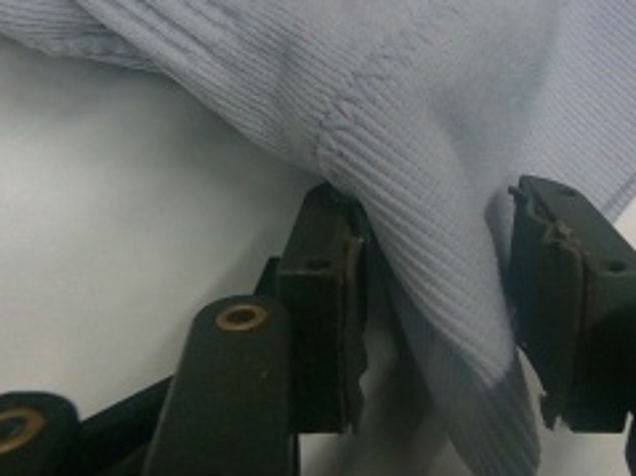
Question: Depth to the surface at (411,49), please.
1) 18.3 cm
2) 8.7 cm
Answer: 2)

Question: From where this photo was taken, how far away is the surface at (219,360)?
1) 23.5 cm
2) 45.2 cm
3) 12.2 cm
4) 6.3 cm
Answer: 4)

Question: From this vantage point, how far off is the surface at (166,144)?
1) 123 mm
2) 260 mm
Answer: 1)

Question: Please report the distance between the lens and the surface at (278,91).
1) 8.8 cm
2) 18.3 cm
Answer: 1)

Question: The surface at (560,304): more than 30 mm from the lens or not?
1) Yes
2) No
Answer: 1)

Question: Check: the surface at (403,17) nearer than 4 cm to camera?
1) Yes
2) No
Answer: 2)

